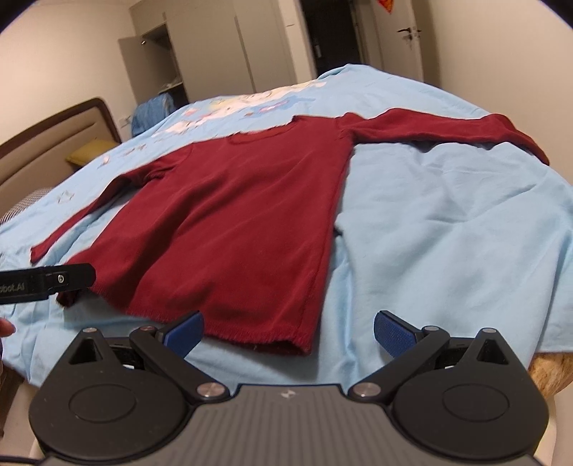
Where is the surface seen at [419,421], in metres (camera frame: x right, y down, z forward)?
(0.028, 0.037, 0.043)

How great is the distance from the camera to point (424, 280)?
0.558 feet

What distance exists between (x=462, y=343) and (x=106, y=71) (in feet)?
10.818

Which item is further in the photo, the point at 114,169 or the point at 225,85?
the point at 225,85

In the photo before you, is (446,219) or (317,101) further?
(317,101)

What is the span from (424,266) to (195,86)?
331.8 centimetres

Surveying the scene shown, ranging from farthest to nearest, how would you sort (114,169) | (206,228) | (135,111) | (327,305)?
(135,111) > (114,169) > (206,228) > (327,305)

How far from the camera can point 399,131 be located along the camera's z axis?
37.5 cm

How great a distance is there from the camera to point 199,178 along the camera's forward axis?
0.396 meters

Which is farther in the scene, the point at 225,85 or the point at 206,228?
the point at 225,85

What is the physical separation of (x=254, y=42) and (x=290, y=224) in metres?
3.021

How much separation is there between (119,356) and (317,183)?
0.878 ft

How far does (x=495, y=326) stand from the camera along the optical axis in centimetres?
12.8

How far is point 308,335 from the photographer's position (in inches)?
6.48

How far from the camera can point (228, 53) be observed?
7.632 feet

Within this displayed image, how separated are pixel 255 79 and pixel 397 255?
10.018 feet

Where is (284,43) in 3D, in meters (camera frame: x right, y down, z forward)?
(-0.066, -2.220, 2.261)

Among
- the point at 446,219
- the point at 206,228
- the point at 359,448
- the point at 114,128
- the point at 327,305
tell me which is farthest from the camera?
the point at 114,128

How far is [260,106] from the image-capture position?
101.7cm

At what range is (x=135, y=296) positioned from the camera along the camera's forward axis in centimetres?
22.2

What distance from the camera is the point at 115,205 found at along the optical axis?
1.519ft

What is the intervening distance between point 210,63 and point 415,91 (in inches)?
108.45

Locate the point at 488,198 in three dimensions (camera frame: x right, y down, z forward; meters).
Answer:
(0.224, -0.056, 0.234)
